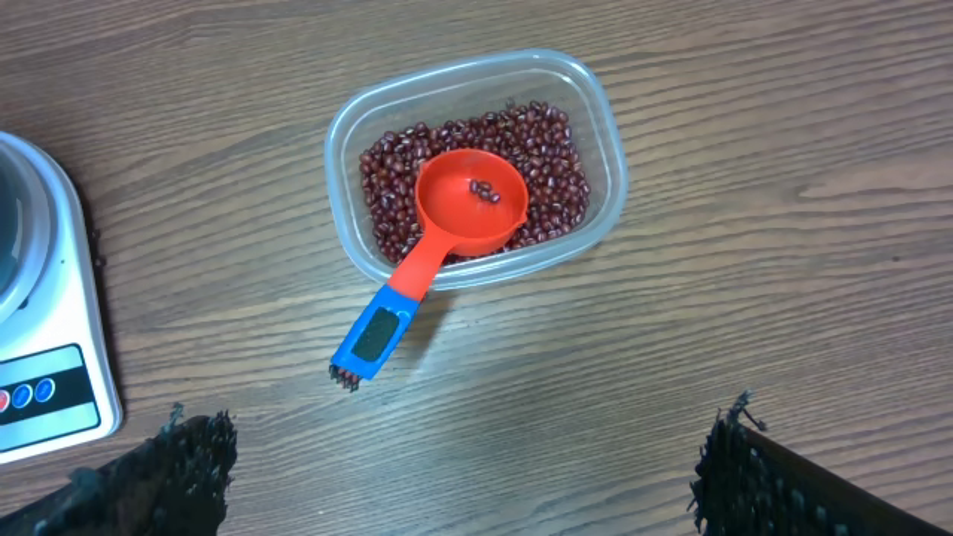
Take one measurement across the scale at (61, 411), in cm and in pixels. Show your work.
Real size ≈ 18.0 cm
Opposite edges: (61, 168), (61, 447)
Apparent size = 447 − 168 = 279 px
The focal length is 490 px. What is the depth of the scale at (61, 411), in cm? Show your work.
Distance = focal length × real size ÷ apparent size = 490 × 18.0 ÷ 279 = 31.6 cm
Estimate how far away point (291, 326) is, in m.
0.324
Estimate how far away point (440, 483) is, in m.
0.312
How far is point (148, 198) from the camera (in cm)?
33.4
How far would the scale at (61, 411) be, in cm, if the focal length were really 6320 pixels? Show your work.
Distance = focal length × real size ÷ apparent size = 6320 × 18.0 ÷ 279 = 407.7 cm
